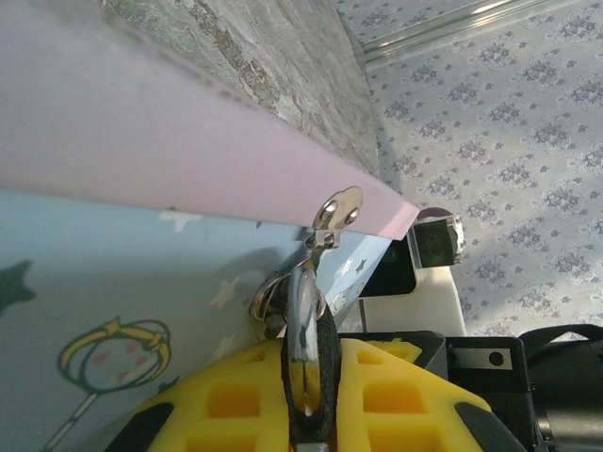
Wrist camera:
Of the point at (298, 33) and the point at (554, 65), the one farther from the camera is the point at (554, 65).
The distance from the camera to the padlock at pixel (309, 324) is 2.8in.
Given the point at (198, 339) and the pale blue cartoon tin at pixel (104, 282), the farther one from the lens is the point at (198, 339).
Seen from the camera, the point at (507, 130) lies at a depth of 26.5in.
The photo places the point at (377, 95) at a depth of 30.9in.
The range offset of the point at (453, 143) beyond the point at (303, 33) is 10.5in.
